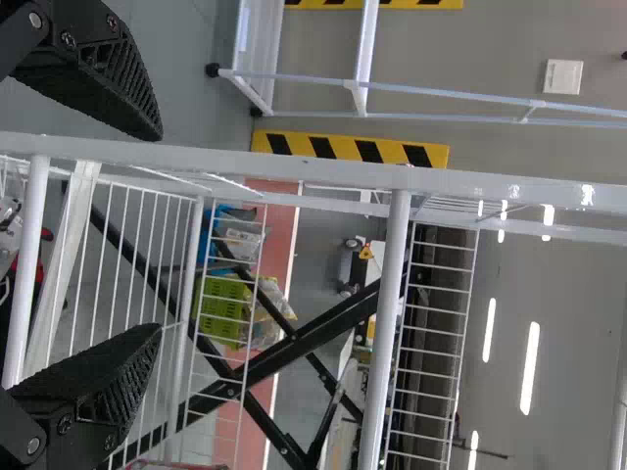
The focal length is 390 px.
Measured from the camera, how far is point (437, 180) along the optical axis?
0.223 meters

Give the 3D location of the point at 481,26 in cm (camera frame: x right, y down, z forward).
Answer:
(63.8, -77.4, 144.2)

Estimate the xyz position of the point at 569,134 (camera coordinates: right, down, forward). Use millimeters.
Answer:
(918, -346, 1362)

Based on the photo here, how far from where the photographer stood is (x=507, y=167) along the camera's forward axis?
140.5cm

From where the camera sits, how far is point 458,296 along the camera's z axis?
0.453 m

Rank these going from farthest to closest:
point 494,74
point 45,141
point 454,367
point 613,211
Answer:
point 494,74 → point 454,367 → point 45,141 → point 613,211

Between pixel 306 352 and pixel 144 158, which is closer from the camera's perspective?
pixel 144 158

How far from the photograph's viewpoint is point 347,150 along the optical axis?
153.9 centimetres

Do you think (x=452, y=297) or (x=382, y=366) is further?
(x=452, y=297)

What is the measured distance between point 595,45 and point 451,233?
4.558 ft

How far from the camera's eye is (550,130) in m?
1.376

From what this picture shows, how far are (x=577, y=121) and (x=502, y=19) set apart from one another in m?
0.476

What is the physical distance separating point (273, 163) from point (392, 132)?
134.2 centimetres

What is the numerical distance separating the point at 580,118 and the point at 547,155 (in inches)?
6.63

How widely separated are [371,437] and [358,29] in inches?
63.93

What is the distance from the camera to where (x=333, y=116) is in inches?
59.74

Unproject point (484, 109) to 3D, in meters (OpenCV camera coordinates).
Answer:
(0.635, -0.452, 1.415)

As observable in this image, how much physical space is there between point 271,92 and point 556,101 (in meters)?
1.078

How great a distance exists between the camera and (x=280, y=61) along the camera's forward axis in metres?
1.617

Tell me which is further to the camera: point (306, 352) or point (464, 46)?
point (464, 46)

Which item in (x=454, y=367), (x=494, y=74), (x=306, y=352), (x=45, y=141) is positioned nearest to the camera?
(x=45, y=141)

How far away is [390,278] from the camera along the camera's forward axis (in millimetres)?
230

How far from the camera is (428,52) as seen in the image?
1.483 meters
